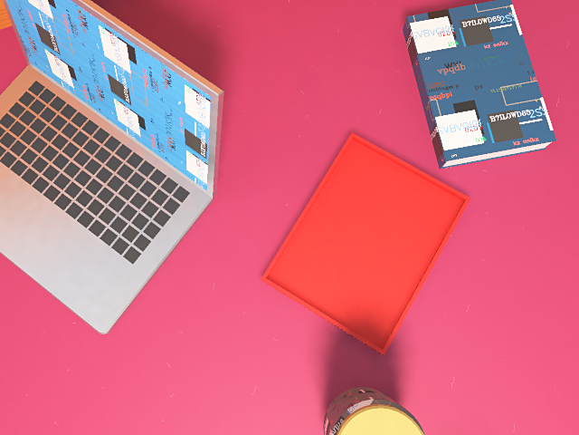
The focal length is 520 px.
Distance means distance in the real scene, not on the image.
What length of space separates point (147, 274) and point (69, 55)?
0.886 feet

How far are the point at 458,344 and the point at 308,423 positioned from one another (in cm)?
19.7

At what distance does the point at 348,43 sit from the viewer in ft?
2.322

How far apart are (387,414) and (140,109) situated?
1.357 feet

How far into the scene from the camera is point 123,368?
61.8cm

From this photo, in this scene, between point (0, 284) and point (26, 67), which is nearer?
point (0, 284)

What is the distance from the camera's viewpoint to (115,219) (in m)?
0.646

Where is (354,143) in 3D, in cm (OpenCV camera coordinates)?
(8.3, -9.5, 67.2)

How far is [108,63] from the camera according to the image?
56.4 cm

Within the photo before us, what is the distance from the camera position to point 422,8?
71.7cm

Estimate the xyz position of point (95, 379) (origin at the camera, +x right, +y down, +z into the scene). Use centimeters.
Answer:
(-22.9, 19.1, 61.6)

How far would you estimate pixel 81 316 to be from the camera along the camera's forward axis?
62.1 cm

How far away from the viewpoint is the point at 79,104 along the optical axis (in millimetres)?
684

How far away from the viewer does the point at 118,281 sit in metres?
0.630

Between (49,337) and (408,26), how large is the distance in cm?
59.6

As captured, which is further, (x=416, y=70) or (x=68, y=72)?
(x=416, y=70)
